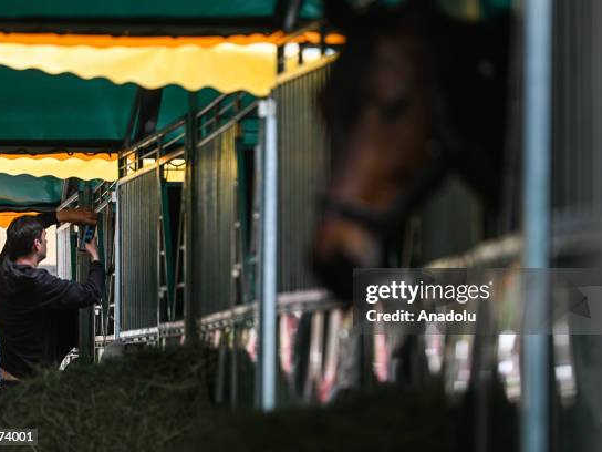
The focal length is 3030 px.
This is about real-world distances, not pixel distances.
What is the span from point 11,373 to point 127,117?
1574 millimetres

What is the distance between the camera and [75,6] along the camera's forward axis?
439 inches

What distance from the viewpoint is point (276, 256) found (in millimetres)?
9219

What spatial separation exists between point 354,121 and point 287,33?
258 cm

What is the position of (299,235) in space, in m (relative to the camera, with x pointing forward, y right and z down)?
(8.56, 0.00, 0.03)

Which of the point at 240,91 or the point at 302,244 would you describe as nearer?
the point at 302,244

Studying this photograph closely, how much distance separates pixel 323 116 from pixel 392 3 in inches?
13.2

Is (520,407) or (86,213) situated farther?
(86,213)

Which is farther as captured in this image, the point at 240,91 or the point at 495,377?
the point at 240,91

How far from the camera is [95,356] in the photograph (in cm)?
1717

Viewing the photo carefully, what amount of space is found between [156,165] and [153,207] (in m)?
0.21

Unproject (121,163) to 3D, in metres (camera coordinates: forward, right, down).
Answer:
(16.98, -1.01, -0.35)

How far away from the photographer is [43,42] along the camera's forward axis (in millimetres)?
11359

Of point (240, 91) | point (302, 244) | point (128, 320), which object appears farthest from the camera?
point (128, 320)

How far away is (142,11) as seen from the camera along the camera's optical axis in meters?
11.2

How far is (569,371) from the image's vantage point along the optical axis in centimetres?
697

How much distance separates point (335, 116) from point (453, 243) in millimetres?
415

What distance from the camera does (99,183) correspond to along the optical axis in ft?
60.6

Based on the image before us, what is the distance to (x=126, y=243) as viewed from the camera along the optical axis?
52.7ft

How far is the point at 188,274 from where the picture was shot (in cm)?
1255

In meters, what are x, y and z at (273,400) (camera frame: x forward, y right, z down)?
(8.99, -0.08, 0.52)

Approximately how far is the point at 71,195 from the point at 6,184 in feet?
3.10

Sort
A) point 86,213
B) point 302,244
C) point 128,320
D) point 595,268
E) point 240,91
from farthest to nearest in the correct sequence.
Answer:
1. point 86,213
2. point 128,320
3. point 240,91
4. point 302,244
5. point 595,268
